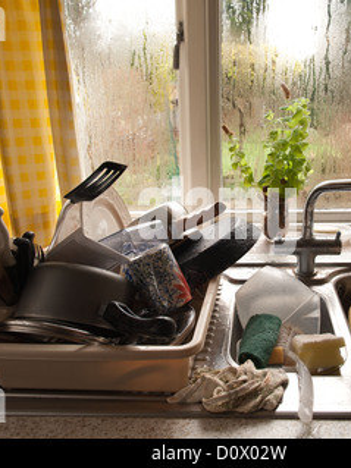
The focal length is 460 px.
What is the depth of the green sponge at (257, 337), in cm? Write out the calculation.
Edges: (269, 314), (256, 368)
Actual size ≈ 9.5 cm
Size in pixels = √((269 − 256)² + (368 − 314)²) = 56 px
Distance = focal length × actual size / size in pixels = 460 × 9.5 / 56 = 78.0 cm
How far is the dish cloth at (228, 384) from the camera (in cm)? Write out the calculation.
Edges: (168, 398), (283, 398)
Actual size ≈ 16.2 cm
Size in pixels = 283 − 168 = 115 px
Distance = focal length × actual size / size in pixels = 460 × 16.2 / 115 = 64.8 cm
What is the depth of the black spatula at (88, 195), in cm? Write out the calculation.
Edges: (125, 165), (46, 247)
Actual size ≈ 20.2 cm
Size in pixels = √((125 − 46)² + (247 − 165)²) = 114 px
Distance = focal length × actual size / size in pixels = 460 × 20.2 / 114 = 81.5 cm
